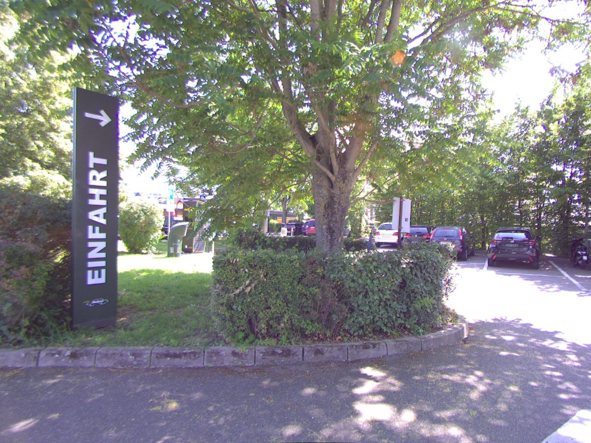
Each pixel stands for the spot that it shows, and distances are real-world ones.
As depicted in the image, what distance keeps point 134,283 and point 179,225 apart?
22.0ft

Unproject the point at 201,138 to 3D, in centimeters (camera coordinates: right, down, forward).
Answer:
(-107, -92, 427)

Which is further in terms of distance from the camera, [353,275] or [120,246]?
[120,246]

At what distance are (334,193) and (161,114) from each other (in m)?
3.12

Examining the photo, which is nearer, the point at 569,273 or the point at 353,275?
the point at 353,275

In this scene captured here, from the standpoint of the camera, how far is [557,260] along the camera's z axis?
14342 millimetres

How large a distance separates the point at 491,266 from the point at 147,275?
446 inches

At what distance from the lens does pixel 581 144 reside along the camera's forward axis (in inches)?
497

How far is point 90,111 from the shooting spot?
15.4 ft

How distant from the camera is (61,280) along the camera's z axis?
197 inches

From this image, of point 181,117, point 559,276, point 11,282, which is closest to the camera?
point 11,282

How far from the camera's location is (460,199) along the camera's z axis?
66.5 ft

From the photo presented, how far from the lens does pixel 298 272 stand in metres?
4.00

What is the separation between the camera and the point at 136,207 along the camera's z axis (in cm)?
1431

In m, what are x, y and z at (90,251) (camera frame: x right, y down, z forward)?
(-2.56, 0.36, 4.70)

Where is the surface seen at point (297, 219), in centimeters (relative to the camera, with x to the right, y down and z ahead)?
(34, -29, 4688)

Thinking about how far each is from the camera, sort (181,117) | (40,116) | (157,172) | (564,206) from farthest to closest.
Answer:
1. (564,206)
2. (40,116)
3. (157,172)
4. (181,117)

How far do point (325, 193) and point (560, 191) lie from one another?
1098 centimetres

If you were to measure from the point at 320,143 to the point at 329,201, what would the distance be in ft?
3.30

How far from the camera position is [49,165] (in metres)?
15.5

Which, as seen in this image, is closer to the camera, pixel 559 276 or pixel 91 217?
pixel 91 217

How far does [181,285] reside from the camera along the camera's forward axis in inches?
294

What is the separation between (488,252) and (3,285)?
558 inches
